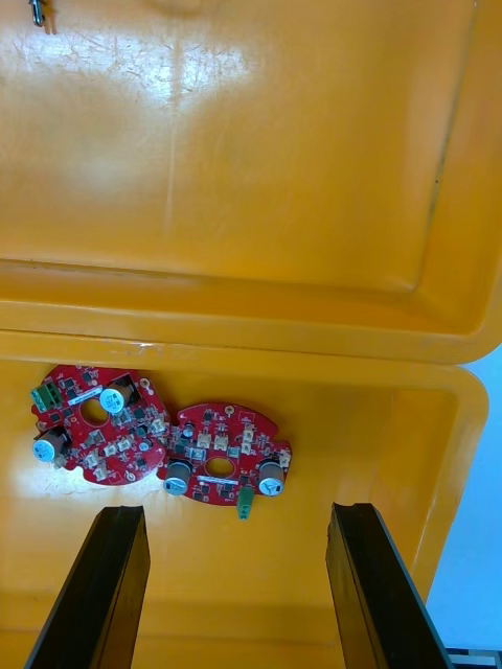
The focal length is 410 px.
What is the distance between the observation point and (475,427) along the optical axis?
0.211 m

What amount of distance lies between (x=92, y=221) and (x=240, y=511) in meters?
0.214

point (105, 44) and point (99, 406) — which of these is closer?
point (105, 44)

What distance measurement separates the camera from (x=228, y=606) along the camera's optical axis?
1.082 feet

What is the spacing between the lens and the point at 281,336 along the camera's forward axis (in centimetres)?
19.2

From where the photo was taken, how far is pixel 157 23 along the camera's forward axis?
209 millimetres

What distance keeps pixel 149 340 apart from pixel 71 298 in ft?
0.139

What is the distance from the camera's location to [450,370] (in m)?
0.199

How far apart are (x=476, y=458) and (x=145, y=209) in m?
0.281

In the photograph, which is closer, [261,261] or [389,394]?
[261,261]

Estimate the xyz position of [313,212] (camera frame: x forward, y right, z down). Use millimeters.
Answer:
(239, 42, -65)

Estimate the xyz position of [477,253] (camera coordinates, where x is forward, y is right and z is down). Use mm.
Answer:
(200, 116, -35)

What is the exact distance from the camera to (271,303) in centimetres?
21.4

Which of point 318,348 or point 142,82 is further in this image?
point 142,82

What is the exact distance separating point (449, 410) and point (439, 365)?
1.33 inches

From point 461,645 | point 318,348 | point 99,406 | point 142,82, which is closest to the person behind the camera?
point 318,348

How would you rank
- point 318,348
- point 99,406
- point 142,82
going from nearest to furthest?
point 318,348 → point 142,82 → point 99,406

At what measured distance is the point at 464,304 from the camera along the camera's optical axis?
20.5 cm

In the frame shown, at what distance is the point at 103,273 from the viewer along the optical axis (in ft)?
0.788

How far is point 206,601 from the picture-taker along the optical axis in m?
0.329

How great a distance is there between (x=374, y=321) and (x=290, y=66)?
142 mm

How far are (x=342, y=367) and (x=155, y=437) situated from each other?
134 mm

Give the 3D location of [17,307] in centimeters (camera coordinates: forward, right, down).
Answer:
(18.5, -10.2, -0.7)
